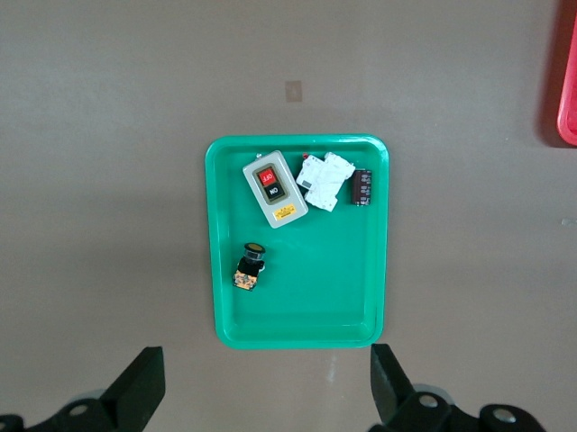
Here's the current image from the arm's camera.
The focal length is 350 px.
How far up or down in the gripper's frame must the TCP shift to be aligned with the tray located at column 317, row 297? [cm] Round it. 10 cm down.
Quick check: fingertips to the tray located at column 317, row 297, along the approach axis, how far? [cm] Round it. 40 cm.
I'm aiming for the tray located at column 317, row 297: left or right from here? Right.
